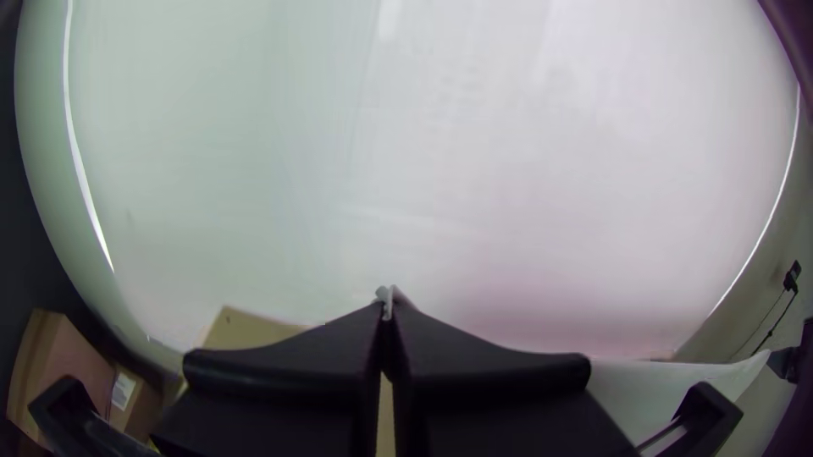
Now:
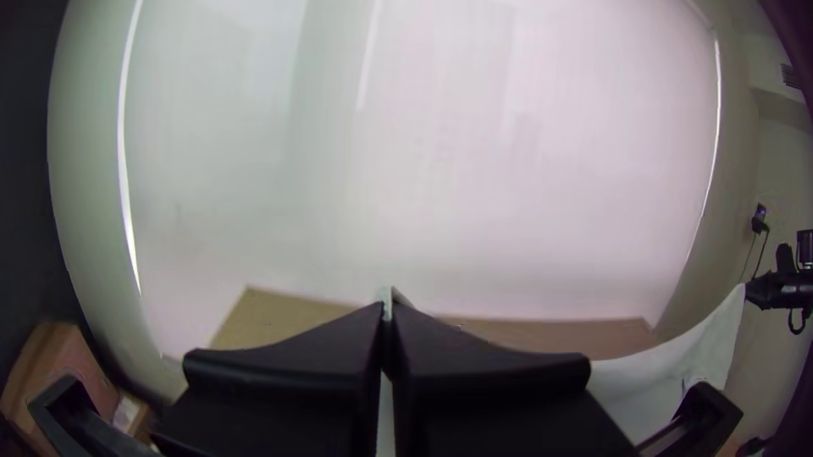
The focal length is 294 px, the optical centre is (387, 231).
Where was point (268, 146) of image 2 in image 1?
[225, 141]
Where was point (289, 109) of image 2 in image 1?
[250, 83]
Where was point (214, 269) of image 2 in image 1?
[187, 278]
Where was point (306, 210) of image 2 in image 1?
[286, 230]
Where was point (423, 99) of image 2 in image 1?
[483, 77]
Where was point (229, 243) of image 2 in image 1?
[197, 255]
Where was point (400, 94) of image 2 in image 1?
[442, 64]
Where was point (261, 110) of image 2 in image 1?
[210, 86]
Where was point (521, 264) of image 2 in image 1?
[565, 310]
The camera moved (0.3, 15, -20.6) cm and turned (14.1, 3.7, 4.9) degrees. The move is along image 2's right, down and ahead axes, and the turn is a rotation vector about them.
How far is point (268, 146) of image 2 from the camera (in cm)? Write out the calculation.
Match in image 1: (225, 141)
Lens distortion: too large to triangulate
Depth: about 52.6 cm
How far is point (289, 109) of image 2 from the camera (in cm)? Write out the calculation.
Match in image 1: (250, 83)
Lens distortion: too large to triangulate
Depth: about 50.0 cm
